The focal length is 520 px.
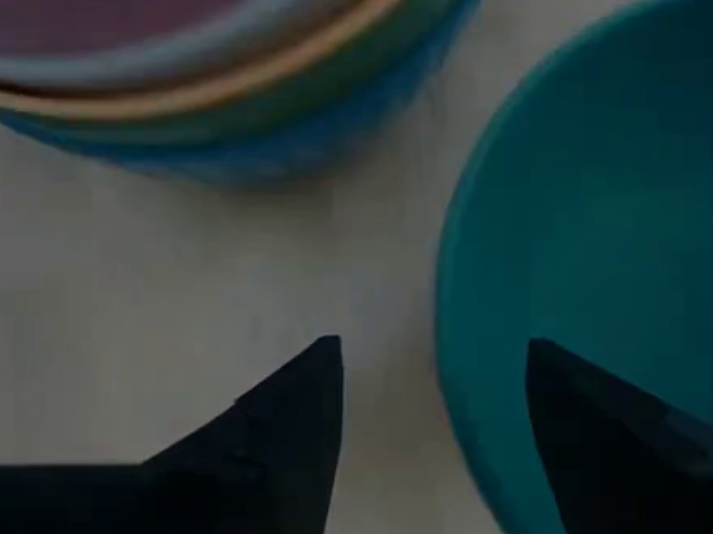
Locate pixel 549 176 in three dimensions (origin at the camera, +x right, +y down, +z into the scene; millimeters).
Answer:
(51, -24, 136)

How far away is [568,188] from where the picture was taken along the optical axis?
14.4 cm

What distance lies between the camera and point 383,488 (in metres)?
0.171

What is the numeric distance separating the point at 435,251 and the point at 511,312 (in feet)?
0.163

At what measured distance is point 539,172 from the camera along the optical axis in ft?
0.435

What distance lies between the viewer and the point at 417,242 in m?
0.185

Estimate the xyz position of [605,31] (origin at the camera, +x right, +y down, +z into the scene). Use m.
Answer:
(0.056, -0.052, 0.114)

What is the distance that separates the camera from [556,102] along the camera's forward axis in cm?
12.1

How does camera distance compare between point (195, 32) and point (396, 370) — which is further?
point (396, 370)

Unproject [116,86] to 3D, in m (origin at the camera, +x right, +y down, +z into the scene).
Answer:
(-0.047, -0.036, 0.106)

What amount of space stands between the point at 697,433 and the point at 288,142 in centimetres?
10.0

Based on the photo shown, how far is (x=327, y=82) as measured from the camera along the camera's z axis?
11.1cm

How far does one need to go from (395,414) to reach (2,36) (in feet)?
0.468

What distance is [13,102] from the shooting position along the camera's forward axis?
0.354ft

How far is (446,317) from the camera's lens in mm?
106

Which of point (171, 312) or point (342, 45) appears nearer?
point (342, 45)

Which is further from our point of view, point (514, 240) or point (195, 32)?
point (514, 240)

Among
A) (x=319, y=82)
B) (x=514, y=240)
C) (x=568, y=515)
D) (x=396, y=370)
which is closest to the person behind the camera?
(x=568, y=515)

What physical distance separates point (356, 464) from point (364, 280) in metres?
0.061

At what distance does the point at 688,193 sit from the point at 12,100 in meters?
0.173

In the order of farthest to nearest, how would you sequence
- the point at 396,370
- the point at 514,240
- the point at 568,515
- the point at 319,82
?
the point at 396,370 → the point at 514,240 → the point at 319,82 → the point at 568,515

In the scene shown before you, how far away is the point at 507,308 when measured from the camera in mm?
138

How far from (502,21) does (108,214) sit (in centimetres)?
16.5
